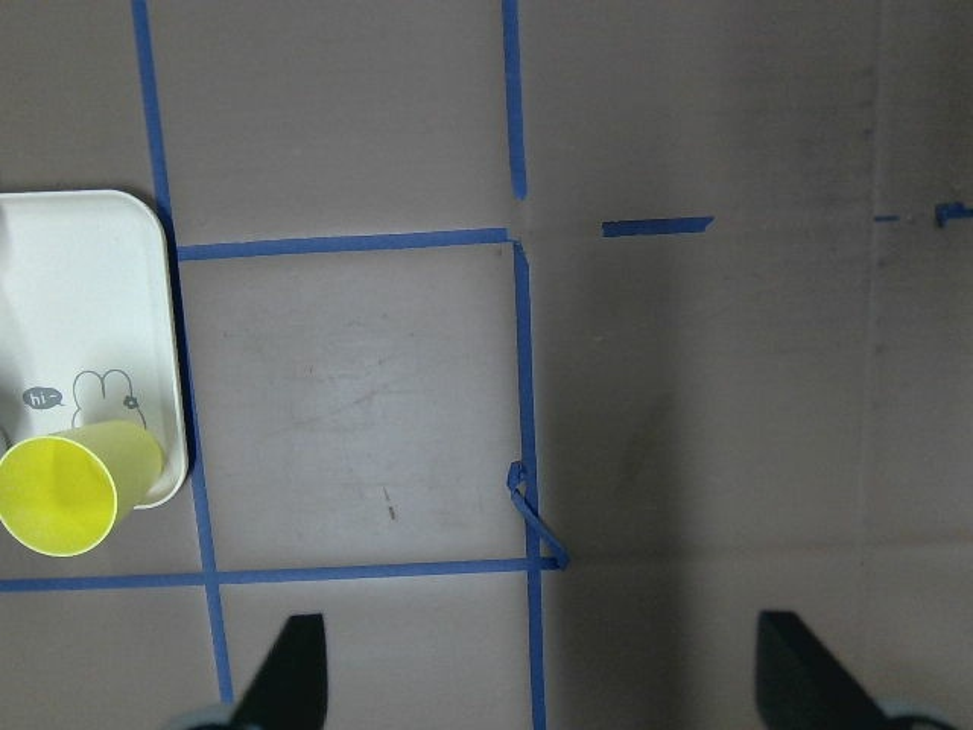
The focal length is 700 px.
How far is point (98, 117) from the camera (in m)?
0.468
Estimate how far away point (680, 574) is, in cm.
52.0
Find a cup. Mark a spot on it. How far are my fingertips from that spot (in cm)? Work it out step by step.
Where the fingertips would meet: pixel (544, 620), depth ≈ 16.0 cm
Cup: pixel (72, 482), depth ≈ 48.1 cm
Forward = object depth - fingertip depth = 48.1 - 16.0 = 32.1 cm
Right of the fingertips ≈ -30.0 cm
Down from the fingertips ≈ 2.3 cm
Straight-line distance = √(forward² + right² + down²) = √(32.1² + (-30.0)² + 2.3²) = 44.0 cm
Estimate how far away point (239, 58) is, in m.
0.460
